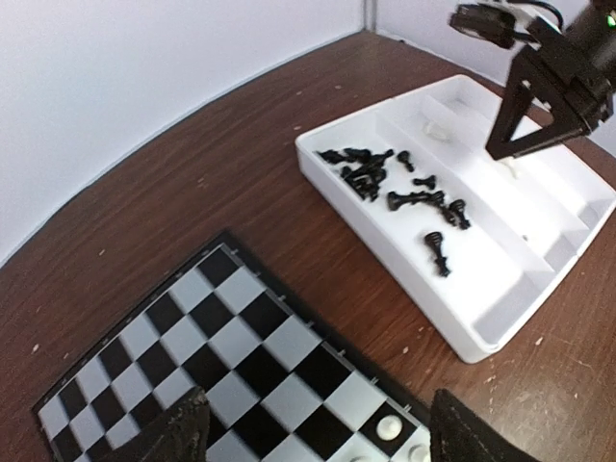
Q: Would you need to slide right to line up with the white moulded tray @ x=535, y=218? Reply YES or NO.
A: YES
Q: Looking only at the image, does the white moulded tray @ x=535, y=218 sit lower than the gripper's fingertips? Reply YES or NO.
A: NO.
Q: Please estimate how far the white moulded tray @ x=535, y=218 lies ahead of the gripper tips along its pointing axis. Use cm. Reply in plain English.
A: The forward distance from the fingertips along the approach axis to the white moulded tray @ x=535, y=218 is 21.5 cm.
